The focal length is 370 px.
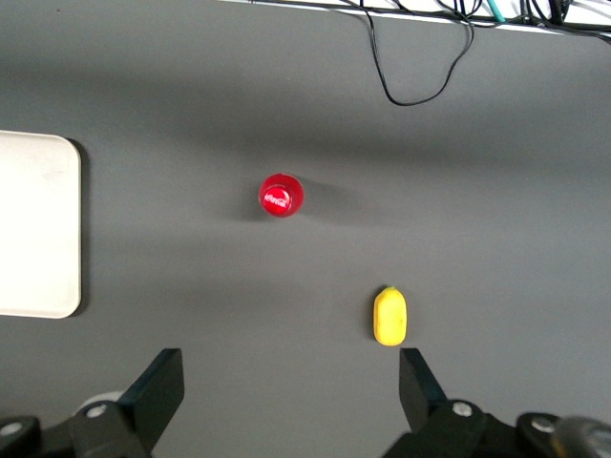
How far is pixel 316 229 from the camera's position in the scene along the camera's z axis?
54.6 centimetres

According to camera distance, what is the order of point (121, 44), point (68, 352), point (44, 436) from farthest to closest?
point (68, 352) → point (121, 44) → point (44, 436)

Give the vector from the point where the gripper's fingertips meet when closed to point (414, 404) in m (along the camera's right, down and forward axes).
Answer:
(0.041, 0.000, -0.044)

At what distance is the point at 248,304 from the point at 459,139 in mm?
397

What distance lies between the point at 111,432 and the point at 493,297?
589mm

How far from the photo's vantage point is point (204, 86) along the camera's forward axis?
511 millimetres

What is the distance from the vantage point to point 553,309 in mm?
578

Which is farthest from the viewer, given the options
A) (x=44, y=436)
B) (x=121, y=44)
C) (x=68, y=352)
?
(x=68, y=352)

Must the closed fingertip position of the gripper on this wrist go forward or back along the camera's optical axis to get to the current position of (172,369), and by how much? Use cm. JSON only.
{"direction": "back", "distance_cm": 2.3}

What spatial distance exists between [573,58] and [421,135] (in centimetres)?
24.5

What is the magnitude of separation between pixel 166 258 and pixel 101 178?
0.477 ft

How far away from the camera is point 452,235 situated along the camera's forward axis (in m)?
0.555

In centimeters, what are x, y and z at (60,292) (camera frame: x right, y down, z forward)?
(-37.3, 9.4, 54.4)

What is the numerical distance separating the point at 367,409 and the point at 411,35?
57.1cm

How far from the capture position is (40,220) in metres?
0.528

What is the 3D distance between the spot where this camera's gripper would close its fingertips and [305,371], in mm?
455

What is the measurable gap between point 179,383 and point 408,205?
0.458 m

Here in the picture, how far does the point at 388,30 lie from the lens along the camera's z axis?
1.672 feet

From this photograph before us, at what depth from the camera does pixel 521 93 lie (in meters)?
0.529

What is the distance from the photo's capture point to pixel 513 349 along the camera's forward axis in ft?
1.917

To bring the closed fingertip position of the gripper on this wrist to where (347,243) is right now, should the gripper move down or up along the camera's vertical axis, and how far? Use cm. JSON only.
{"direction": "up", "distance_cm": 3.2}

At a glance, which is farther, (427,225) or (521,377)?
(521,377)

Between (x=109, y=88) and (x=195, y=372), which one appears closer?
(x=109, y=88)

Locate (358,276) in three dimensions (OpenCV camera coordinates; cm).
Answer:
(7.3, 7.1, 55.8)

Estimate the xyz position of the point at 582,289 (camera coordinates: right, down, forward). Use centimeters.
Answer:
(43.0, 9.5, 57.5)

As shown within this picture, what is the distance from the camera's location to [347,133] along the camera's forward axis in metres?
0.528
